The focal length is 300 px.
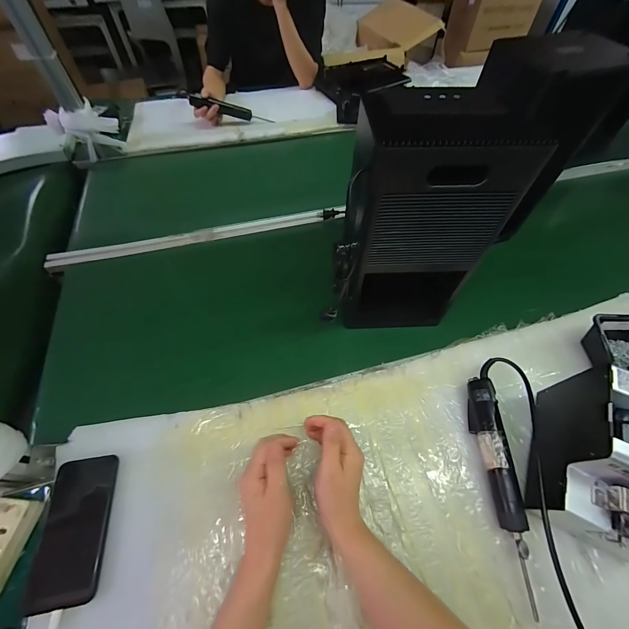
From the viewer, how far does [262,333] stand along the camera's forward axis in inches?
32.64

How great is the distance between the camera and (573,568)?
0.374 m

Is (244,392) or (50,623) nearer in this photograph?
(50,623)

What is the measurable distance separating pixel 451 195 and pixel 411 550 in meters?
0.449

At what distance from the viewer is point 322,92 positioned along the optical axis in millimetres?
1222

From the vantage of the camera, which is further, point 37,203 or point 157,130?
point 157,130

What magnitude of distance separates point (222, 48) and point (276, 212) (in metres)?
0.864

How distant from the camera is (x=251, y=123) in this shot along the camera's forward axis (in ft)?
3.308

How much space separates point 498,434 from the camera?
427 millimetres

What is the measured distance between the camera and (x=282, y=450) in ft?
1.206

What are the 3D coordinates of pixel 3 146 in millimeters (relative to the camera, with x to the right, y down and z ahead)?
(-1044, -563, 996)

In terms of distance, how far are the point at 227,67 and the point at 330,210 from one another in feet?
3.150

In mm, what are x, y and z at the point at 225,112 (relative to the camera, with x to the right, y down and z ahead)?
(-297, -673, 990)

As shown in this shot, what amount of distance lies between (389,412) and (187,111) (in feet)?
3.757

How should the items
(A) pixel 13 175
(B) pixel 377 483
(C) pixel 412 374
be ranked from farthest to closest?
(A) pixel 13 175 → (C) pixel 412 374 → (B) pixel 377 483

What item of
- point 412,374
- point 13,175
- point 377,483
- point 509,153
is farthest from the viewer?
point 13,175

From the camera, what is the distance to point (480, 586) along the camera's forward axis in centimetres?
36.3

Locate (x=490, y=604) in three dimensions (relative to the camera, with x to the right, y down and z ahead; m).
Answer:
(0.210, 0.346, 0.355)

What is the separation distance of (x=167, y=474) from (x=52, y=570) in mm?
241

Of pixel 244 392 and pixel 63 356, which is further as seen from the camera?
pixel 244 392

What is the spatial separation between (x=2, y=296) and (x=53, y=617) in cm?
56.6

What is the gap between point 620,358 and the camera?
52.5cm

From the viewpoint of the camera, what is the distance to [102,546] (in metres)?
0.372
